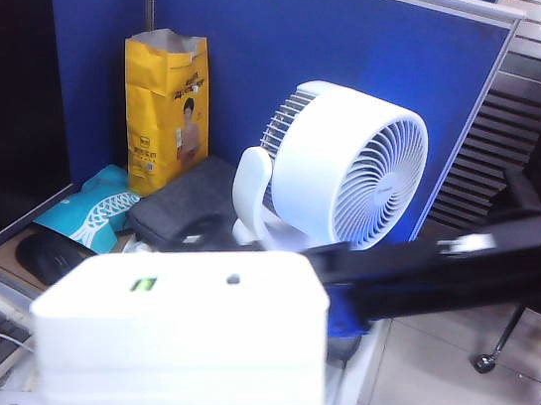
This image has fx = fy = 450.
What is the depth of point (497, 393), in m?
1.646
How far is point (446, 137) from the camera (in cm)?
73.9
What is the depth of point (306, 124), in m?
0.537
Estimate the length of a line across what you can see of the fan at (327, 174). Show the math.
True size ≈ 23.7 cm
Edge pixels: (246, 151), (411, 198)
Size in pixels = √((411 - 246)² + (198 - 151)²) = 172 px
